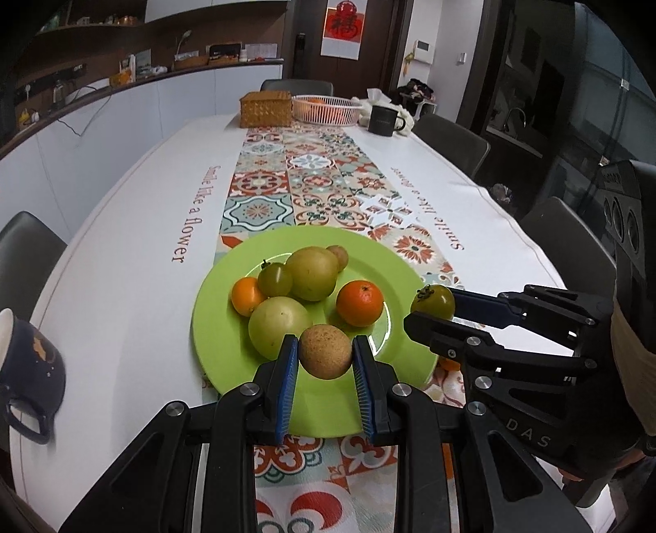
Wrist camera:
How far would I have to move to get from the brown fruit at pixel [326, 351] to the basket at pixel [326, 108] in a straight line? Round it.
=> 31in
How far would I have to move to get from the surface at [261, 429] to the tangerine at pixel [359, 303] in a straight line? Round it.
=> 6in
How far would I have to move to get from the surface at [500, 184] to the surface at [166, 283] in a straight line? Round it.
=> 100in
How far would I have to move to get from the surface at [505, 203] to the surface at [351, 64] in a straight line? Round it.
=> 72in
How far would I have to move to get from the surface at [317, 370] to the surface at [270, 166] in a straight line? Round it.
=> 17in
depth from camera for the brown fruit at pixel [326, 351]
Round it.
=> 4in
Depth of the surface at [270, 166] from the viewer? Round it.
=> 17in
